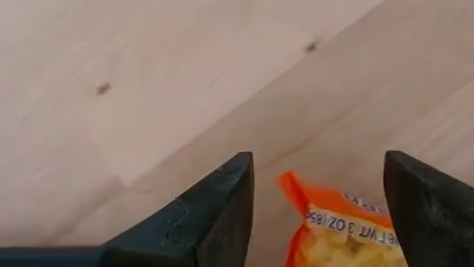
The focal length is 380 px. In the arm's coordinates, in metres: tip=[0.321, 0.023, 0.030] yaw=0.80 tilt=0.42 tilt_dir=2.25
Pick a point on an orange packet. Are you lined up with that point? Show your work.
Orange packet: at (342, 253)
Spot straight below the gripper: (305, 161)
Offset right in the picture ≈ 0.007 m
Offset up in the picture ≈ -0.026 m
Picture right, in the arm's axes = (cos(yaw), sin(yaw)) = (cos(0.80), sin(0.80)) = (0.697, 0.717)
Picture up, in the arm's axes = (-sin(yaw), cos(yaw)) = (-0.717, 0.697)
Move = offset right × picture right + offset up × picture up = 0.007 × (0.697, 0.717) + (-0.026) × (-0.717, 0.697) = (0.024, -0.013) m
Target = tip + move = (0.321, 0.023) + (0.024, -0.013) = (0.345, 0.010) m
Length of the move = √(0.024² + (-0.013)²) = 0.027 m
Lined up (within 0.02 m)? 0.027 ≥ 0.02, so no
